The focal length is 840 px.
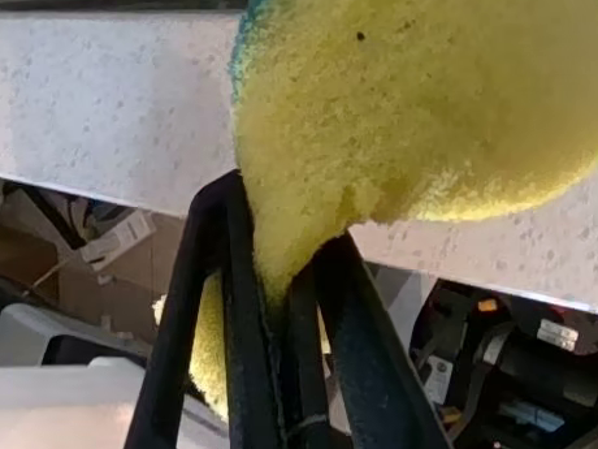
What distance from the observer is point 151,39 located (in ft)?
1.36

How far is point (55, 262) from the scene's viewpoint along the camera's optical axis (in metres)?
1.88

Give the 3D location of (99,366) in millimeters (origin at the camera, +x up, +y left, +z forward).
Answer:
(-84, 119, 486)

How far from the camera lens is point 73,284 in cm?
189.1

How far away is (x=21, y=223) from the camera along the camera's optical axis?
193.0 centimetres

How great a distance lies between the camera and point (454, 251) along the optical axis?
0.34m

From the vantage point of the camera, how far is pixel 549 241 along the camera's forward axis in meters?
0.32

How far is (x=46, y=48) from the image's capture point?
466 mm

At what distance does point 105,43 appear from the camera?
436 millimetres

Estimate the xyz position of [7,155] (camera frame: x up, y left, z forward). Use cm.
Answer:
(4.3, 18.3, 50.8)

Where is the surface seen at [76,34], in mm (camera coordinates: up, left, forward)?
(103, 122, 449)

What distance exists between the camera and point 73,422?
0.41 meters
